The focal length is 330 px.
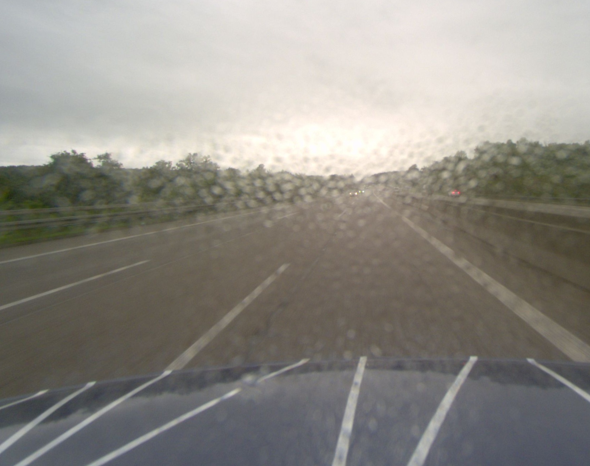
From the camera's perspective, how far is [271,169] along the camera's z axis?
6482 centimetres

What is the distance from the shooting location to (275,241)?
38.2ft

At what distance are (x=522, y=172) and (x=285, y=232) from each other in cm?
6982

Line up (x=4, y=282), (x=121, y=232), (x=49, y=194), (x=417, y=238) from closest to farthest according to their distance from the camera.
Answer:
1. (x=4, y=282)
2. (x=417, y=238)
3. (x=121, y=232)
4. (x=49, y=194)

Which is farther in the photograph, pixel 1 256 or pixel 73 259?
pixel 1 256

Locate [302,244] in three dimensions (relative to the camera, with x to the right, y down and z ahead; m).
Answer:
(0.34, 0.34, 10.69)

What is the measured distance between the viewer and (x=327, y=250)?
9.30 meters

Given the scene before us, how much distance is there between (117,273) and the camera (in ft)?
27.6

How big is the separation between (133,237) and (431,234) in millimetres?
12140

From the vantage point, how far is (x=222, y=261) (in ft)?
28.7

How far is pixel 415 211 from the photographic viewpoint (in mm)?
19860

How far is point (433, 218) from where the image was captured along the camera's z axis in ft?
51.8

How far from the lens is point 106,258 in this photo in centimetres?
1050

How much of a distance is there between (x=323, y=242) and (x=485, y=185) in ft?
220

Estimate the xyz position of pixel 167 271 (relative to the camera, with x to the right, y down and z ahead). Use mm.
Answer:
(-2696, 805, 8179)

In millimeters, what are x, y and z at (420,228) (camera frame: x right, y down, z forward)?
(4906, -119, 12028)

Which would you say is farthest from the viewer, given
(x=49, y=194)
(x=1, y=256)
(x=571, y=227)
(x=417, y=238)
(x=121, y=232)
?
(x=49, y=194)

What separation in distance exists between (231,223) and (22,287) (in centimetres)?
1169

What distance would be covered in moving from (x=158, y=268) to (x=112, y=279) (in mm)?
919

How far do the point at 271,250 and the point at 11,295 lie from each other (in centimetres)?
518

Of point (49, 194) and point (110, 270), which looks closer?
point (110, 270)

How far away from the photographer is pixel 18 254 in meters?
12.5

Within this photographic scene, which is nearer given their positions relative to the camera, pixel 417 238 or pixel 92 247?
pixel 417 238
